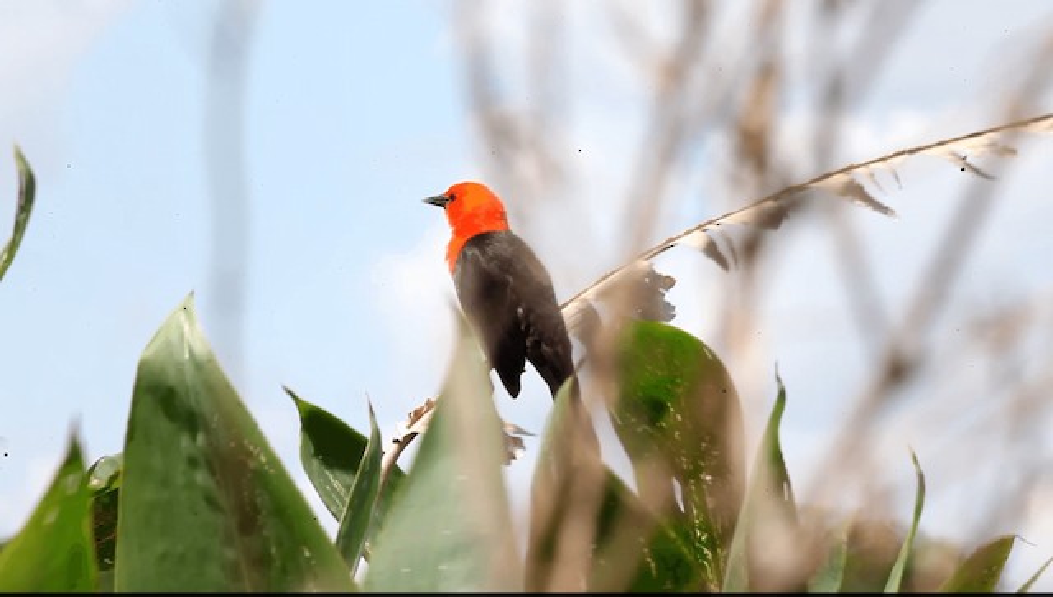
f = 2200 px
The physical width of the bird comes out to 6 centimeters.
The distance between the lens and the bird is 148 centimeters.
